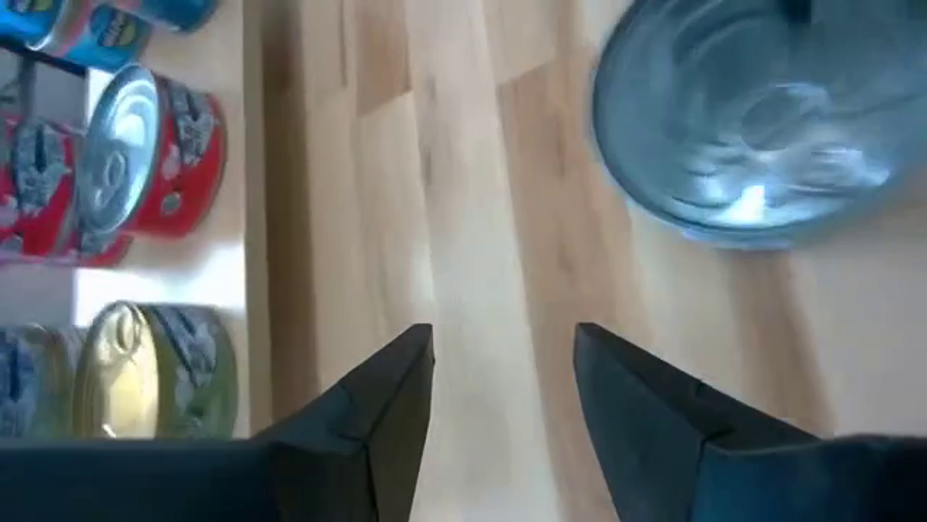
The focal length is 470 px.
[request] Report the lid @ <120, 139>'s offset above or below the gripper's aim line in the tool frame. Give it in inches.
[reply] Move 1.4in up.
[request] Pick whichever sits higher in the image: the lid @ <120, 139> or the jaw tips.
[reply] In the image, the lid @ <120, 139> appears higher than the jaw tips.
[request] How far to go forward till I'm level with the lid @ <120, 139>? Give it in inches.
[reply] I'd say 5.6in.
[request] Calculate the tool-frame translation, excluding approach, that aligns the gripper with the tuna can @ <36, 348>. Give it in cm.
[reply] It's 23.3cm to the left and 6.7cm down.
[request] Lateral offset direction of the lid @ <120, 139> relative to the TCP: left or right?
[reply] Should be left.
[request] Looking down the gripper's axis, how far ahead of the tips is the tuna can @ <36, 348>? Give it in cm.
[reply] Roughly 11.4cm.
